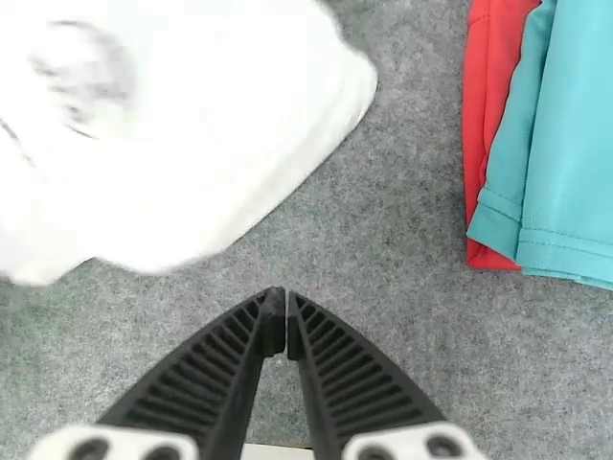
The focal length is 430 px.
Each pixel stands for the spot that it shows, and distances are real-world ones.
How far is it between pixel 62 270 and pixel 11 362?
0.054m

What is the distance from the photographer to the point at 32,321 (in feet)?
0.749

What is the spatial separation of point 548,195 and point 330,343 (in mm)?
149

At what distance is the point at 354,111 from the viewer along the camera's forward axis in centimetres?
24.0

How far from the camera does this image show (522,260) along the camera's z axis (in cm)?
20.4

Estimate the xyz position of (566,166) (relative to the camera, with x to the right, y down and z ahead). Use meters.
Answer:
(0.119, -0.030, 0.206)

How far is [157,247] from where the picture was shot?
0.231 m

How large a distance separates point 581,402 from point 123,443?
0.826 ft

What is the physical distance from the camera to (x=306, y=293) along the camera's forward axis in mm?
236

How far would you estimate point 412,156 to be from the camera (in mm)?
245

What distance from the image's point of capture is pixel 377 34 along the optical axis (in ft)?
0.819

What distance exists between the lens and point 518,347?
23.9 cm

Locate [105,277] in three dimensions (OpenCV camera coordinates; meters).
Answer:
(-0.112, 0.025, 0.232)

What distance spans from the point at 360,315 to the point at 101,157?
0.162 m

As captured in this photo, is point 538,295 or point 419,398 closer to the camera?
point 419,398

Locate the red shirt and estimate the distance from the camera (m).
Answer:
(484, 115), 0.235 m
